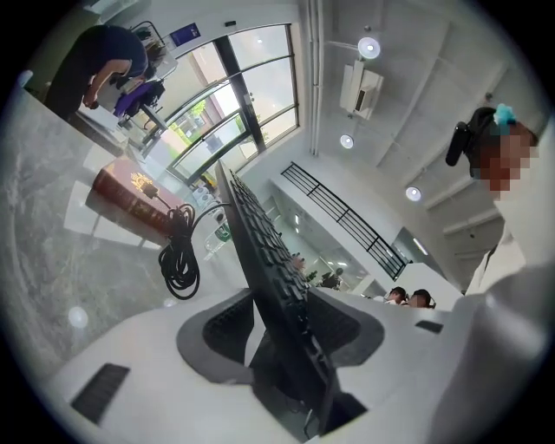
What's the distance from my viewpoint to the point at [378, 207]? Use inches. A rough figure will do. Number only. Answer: 110
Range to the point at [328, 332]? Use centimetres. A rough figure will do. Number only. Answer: 6
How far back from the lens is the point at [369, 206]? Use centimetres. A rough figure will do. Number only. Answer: 286
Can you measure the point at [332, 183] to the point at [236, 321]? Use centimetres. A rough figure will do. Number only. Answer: 361
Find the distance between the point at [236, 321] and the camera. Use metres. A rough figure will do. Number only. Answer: 0.07
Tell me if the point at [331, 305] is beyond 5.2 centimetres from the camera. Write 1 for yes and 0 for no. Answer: 1
